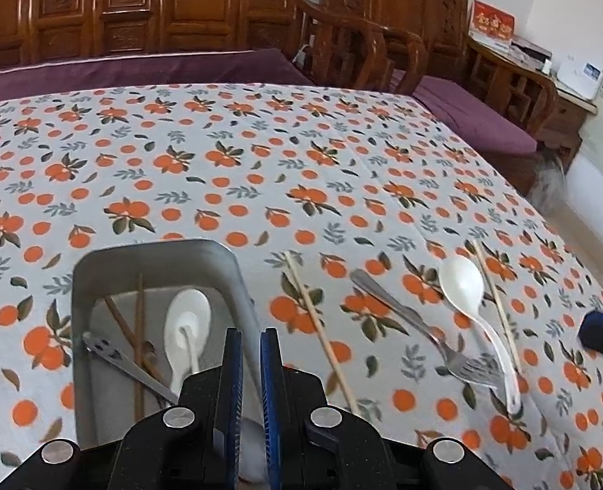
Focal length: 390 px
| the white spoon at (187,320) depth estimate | 282 mm |
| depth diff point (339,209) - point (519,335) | 88 mm |
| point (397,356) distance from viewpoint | 322 mm |
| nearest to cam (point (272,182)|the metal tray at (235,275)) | the metal tray at (235,275) |
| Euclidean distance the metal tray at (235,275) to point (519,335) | 306 mm |
